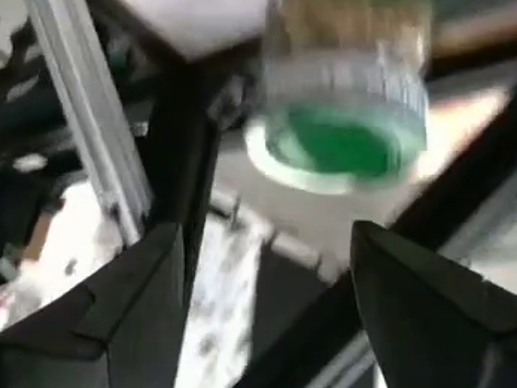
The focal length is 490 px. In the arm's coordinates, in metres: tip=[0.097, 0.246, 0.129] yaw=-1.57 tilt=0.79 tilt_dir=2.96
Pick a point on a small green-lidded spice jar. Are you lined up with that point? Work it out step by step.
Small green-lidded spice jar: at (346, 30)
Spot straight below the gripper: (291, 143)
Gap right in the image ≈ 0.008 m
Gap up in the image ≈ 0.013 m
Image right, in the arm's axes = (cos(yaw), sin(yaw)) = (cos(-1.57), sin(-1.57)) = (0.001, -1.000)
Image up, in the arm's axes = (-sin(yaw), cos(yaw)) = (1.000, 0.001)
Move = gap right × image right + gap up × image up = 0.008 × (0.001, -1.000) + 0.013 × (1.000, 0.001) = (0.013, -0.008) m
Target = tip + move = (0.097, 0.246) + (0.013, -0.008) = (0.110, 0.238) m
Length of the move = √(0.013² + (-0.008)²) = 0.015 m
Lined up (within 0.02 m)? 0.015 < 0.02, so yes
